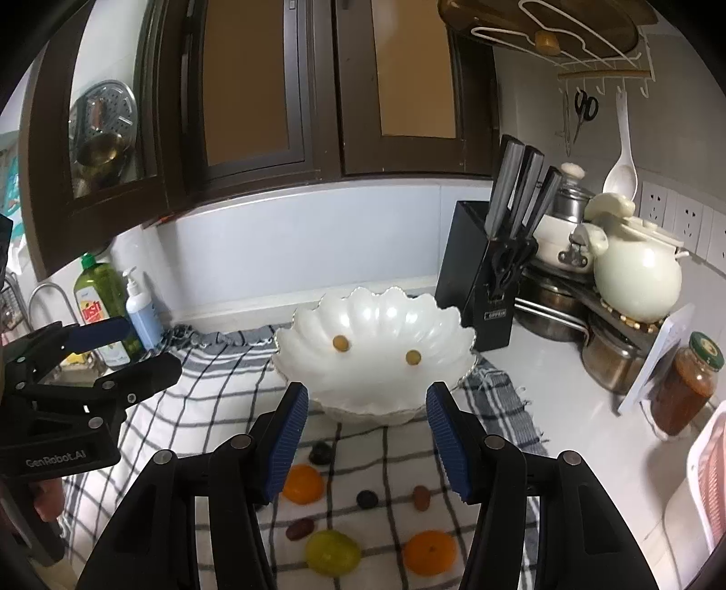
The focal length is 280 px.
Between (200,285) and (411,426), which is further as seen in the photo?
(200,285)

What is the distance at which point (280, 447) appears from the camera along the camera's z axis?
0.079 metres

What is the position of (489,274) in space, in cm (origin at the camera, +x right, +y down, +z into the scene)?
(17.7, -5.5, 37.5)

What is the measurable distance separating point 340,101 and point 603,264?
527mm

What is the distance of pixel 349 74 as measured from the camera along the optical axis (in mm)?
392

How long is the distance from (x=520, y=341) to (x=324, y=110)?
56.8cm

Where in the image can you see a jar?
[690,386]

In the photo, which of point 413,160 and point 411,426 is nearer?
point 411,426

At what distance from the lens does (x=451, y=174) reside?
53.4cm

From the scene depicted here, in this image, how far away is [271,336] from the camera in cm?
50.5

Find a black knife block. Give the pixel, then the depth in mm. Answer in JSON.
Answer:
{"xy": [490, 282], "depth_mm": 387}

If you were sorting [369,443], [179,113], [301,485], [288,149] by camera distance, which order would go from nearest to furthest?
1. [301,485]
2. [369,443]
3. [179,113]
4. [288,149]

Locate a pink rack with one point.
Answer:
(713,477)

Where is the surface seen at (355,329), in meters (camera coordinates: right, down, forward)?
(-0.020, 0.029, 0.488)

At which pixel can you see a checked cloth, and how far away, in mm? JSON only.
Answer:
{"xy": [213, 372], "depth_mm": 426}

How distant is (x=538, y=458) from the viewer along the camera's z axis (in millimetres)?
68

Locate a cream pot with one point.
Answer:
(635, 277)

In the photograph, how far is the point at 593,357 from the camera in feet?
1.128

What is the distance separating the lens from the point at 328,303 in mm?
483

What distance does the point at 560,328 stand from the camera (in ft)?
1.402

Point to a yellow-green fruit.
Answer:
(332, 553)

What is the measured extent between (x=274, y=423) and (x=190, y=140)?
26.64 inches

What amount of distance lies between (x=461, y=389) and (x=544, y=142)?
1.794 ft
